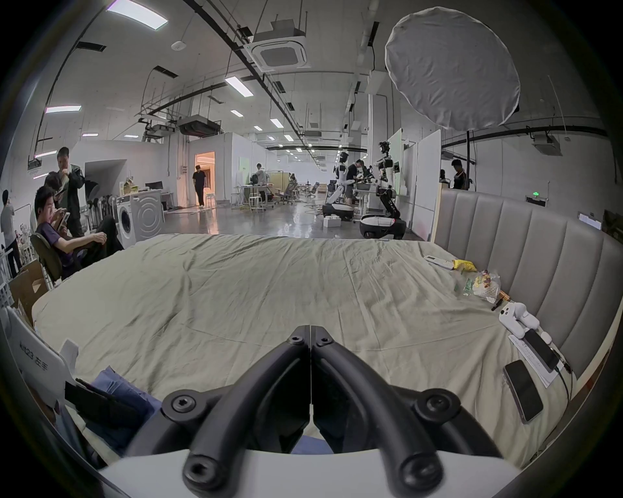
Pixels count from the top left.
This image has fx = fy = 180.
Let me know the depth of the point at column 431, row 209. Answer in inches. Estimated at 92.6 inches.
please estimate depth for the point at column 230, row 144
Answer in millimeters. 5872 millimeters.
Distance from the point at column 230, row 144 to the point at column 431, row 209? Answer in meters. It comes to 6.947 meters.
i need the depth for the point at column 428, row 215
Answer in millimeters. The point at column 428, row 215 sits about 2474 millimeters away.
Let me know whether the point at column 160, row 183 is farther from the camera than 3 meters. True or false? true
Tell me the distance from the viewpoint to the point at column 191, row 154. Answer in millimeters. Approximately 5921 millimeters.
